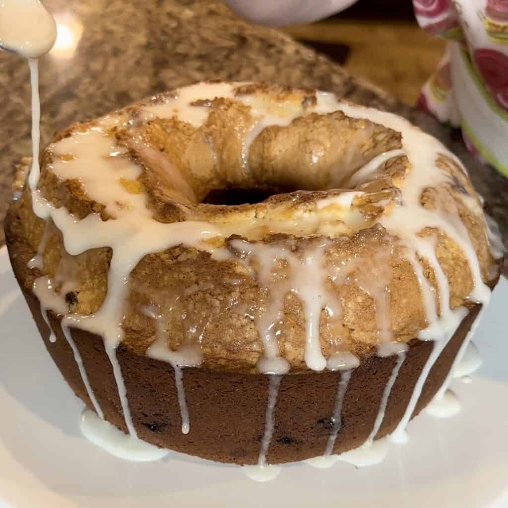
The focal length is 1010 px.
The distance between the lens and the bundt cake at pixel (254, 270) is 491 mm.
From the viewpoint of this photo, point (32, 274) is 530 mm away.
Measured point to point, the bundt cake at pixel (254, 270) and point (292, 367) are 50 mm apart.
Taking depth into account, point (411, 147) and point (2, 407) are 267 mm apart.
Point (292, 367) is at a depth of 489 mm.
